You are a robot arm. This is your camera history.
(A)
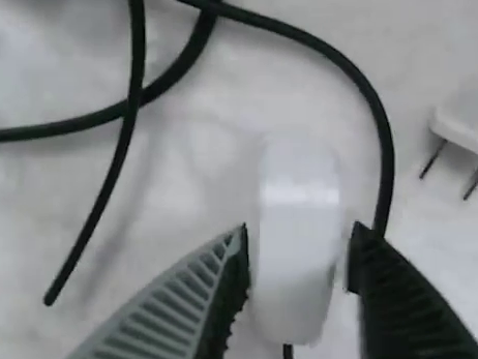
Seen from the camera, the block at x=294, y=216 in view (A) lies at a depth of 10.2 cm.
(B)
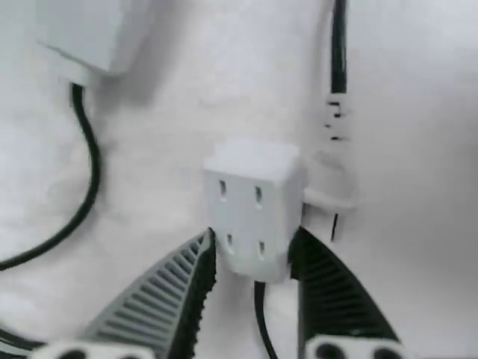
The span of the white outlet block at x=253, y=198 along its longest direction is 5.0 cm.
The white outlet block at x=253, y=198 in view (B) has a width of 3.4 cm.
